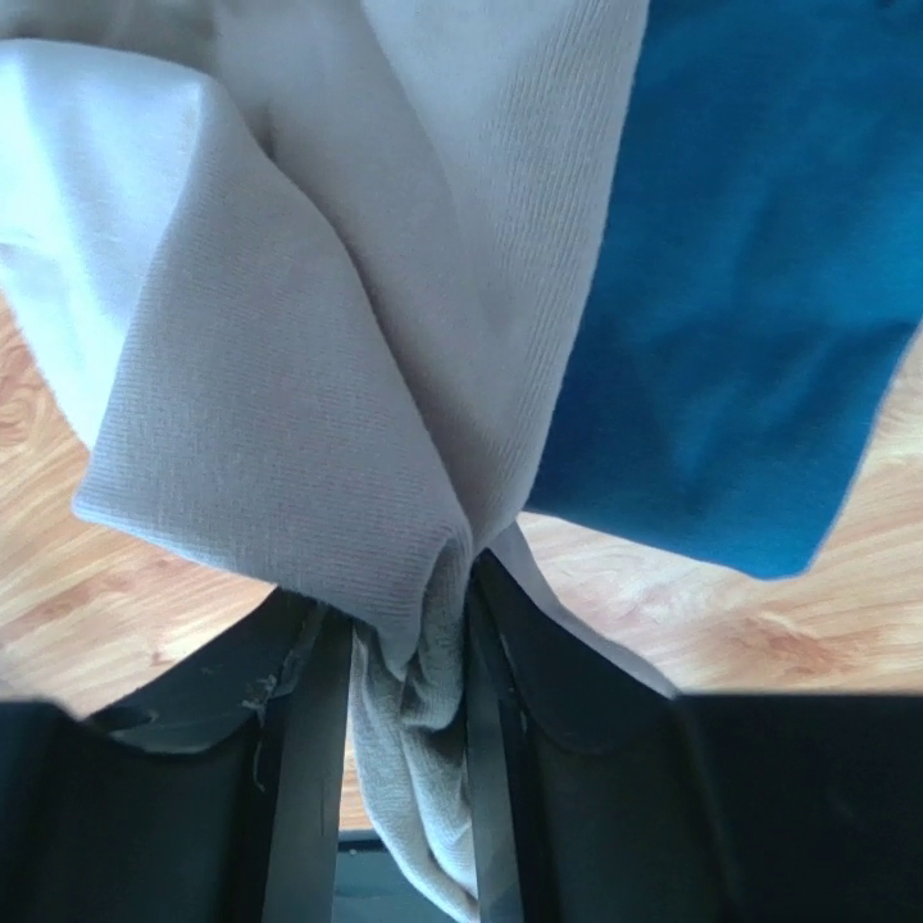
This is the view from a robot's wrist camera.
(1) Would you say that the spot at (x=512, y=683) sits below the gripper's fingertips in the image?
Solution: Yep.
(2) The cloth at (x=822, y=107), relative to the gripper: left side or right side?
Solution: right
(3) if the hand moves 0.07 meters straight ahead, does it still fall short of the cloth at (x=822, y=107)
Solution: Yep.
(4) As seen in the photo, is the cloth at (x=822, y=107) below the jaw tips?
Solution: Nope.
